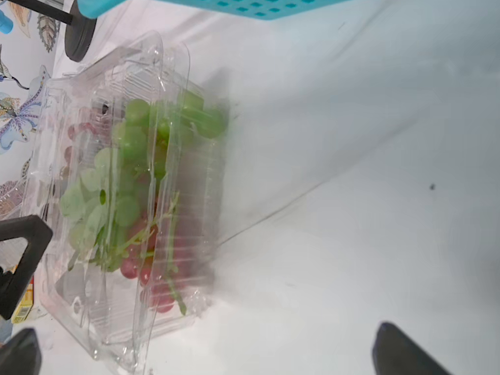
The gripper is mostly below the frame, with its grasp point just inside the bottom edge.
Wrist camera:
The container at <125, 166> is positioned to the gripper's left.
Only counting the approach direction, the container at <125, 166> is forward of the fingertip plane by 115 millimeters.
